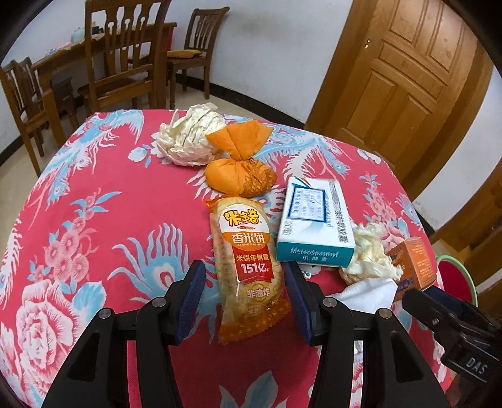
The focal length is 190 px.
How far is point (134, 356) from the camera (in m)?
0.083
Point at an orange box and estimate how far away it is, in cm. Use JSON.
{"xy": [410, 254], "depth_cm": 11.9}
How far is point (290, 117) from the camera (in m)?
1.320
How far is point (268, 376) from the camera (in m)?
0.093
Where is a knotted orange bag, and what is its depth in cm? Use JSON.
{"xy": [239, 174], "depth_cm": 16.1}
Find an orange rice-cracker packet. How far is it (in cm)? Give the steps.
Pixel: (248, 269)
Edge pixels: (216, 270), (280, 265)
Size in the image = sqrt((280 - 216)**2 + (270 - 265)**2) = 64 px
Actual size ~ 4.1 cm
Distance from the camera = focal length * actual size / size in the image = 190 * 4.1 / 64 = 12.2 cm
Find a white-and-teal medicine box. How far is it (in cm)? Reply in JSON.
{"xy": [316, 234], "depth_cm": 11.4}
